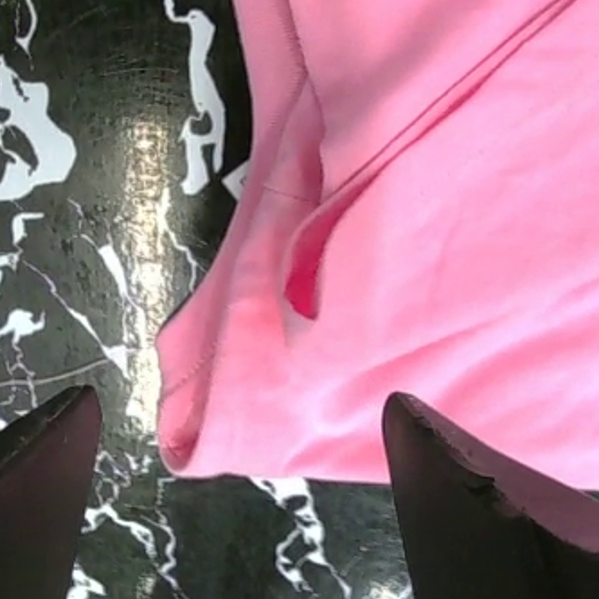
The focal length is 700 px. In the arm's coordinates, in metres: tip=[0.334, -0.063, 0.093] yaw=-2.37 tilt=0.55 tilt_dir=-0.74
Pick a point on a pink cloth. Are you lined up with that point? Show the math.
Pink cloth: pixel (527, 213)
Going straight down, the gripper lands at: (251, 308)
Error right in the image ≈ 0.082 m
Error up in the image ≈ 0.030 m
Image right, in the arm's axes = (cos(yaw), sin(yaw)) = (cos(-2.37), sin(-2.37)) = (-0.717, -0.697)
Image up, in the arm's axes = (-sin(yaw), cos(yaw)) = (0.697, -0.717)
Move = error right · image right + error up · image up = 0.082 · (-0.717, -0.697) + 0.030 · (0.697, -0.717) = (-0.038, -0.079) m
New position = tip + move = (0.334, -0.063) + (-0.038, -0.079) = (0.296, -0.142) m
Distance to move = √((-0.038)² + (-0.079)²) = 0.088 m
Lined up (within 0.02 m)? 0.088 ≥ 0.02, so no
